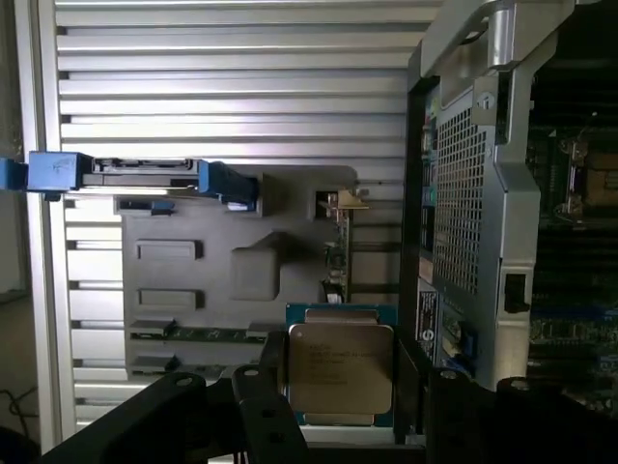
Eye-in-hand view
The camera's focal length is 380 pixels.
Please identify which of the spot at (x=427, y=297) and the spot at (x=502, y=367) is nearest the camera. It's the spot at (x=502, y=367).
What depth would a depth sensor at the camera report for the spot at (x=480, y=258)? It's about 0.210 metres away.
Where along the depth axis is the spot at (x=35, y=118), counting from the camera? Maybe 0.356 metres.
Estimate depth: the spot at (x=368, y=82). I'd say 0.344 metres.
depth check: the spot at (x=15, y=216) vs the spot at (x=140, y=322), which is farther The spot at (x=15, y=216) is farther.
How far do you reckon the spot at (x=368, y=82) is from the spot at (x=427, y=297)? Around 0.201 metres.
